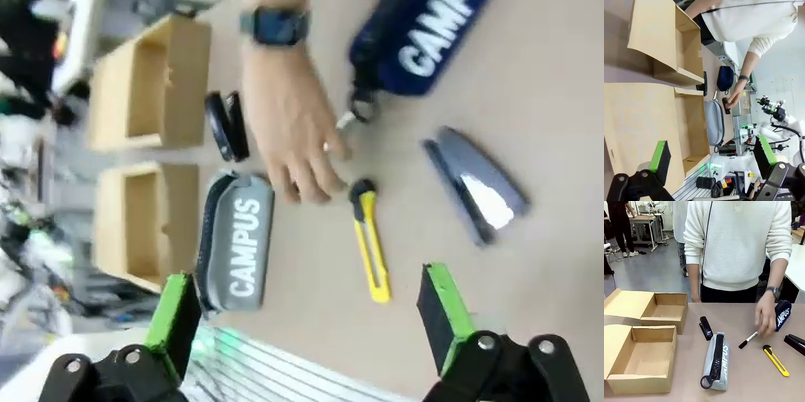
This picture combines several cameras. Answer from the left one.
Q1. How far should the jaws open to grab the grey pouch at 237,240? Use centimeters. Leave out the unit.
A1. 9.8

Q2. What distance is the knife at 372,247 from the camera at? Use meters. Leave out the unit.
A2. 0.461

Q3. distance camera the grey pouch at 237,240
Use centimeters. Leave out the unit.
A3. 58.8

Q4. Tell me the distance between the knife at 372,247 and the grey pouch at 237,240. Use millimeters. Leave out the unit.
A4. 215

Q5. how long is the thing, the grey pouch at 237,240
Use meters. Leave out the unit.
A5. 0.208

